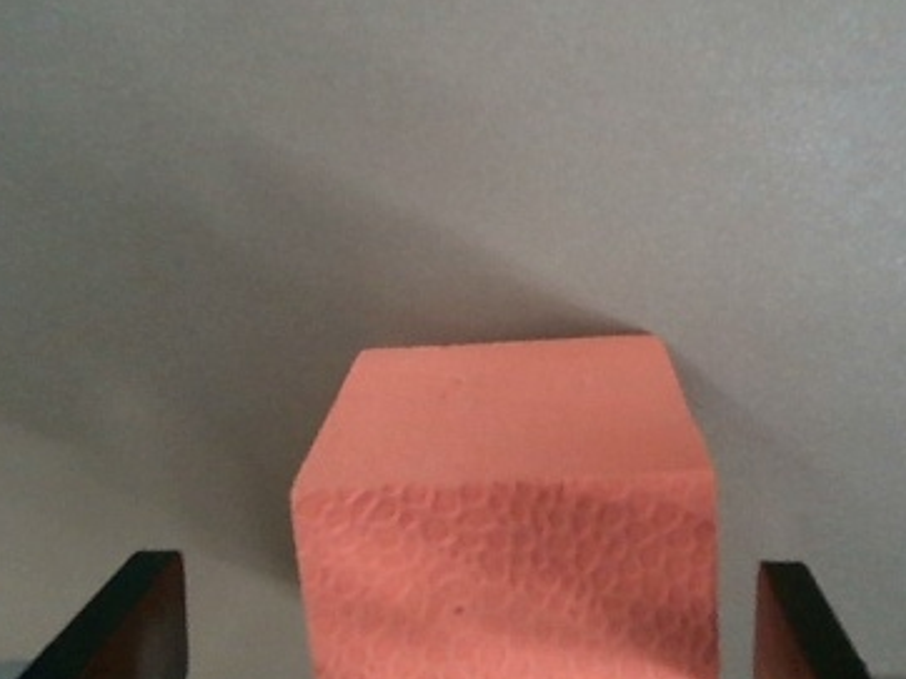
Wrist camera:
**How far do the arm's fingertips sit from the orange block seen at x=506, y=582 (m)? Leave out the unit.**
0.037

